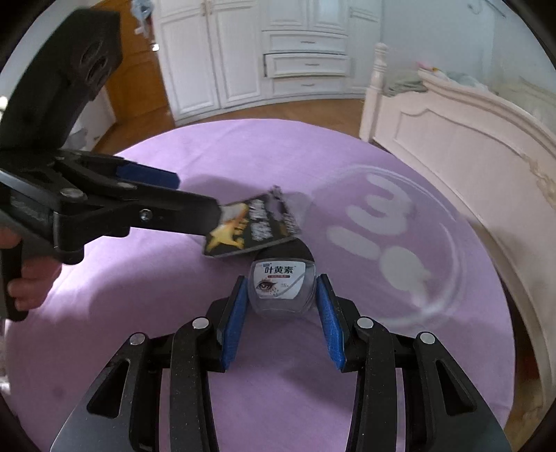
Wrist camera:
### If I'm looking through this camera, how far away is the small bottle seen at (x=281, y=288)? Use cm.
roughly 11.3cm

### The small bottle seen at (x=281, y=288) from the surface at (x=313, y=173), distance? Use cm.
roughly 12.2cm

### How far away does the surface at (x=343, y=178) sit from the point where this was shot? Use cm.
roughly 18.7cm

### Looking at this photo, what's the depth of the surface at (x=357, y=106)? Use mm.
roughly 1833mm

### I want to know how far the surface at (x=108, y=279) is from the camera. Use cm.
roughly 13.4cm

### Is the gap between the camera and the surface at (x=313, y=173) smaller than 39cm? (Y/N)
Y

